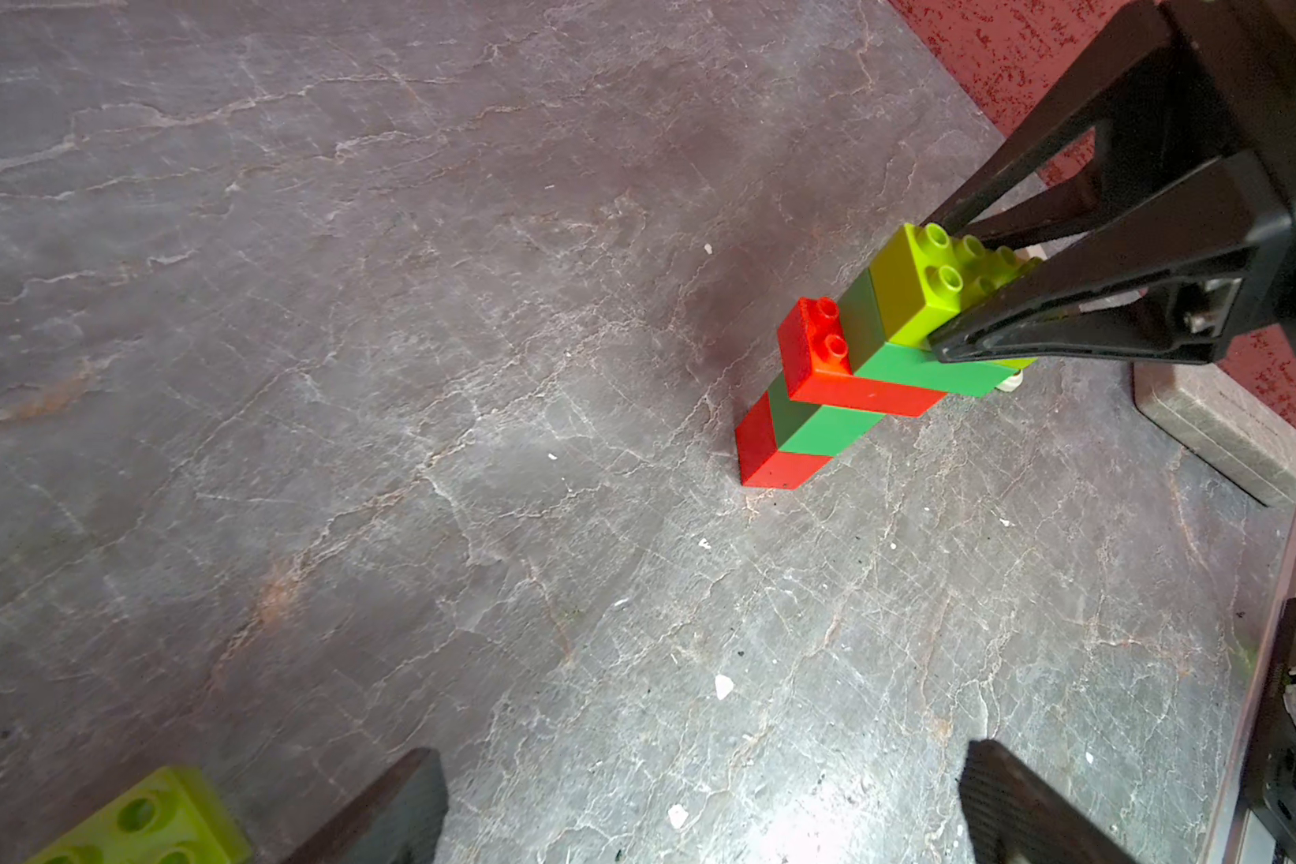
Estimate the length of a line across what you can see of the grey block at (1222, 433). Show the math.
Real size ≈ 7.1 cm
Endpoints: (1202, 459), (1252, 395)
Size in the image = √((1252 - 1202)² + (459 - 395)²) = 81 px
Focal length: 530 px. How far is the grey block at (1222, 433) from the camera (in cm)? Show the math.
Depth = focal length · real size / size in the image = 530 · 7.1 / 81 = 46.5 cm
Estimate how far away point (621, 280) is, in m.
0.30
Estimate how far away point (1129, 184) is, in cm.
17.0
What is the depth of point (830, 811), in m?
0.23
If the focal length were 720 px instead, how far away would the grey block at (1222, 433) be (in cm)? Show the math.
Depth = focal length · real size / size in the image = 720 · 7.1 / 81 = 63.1 cm
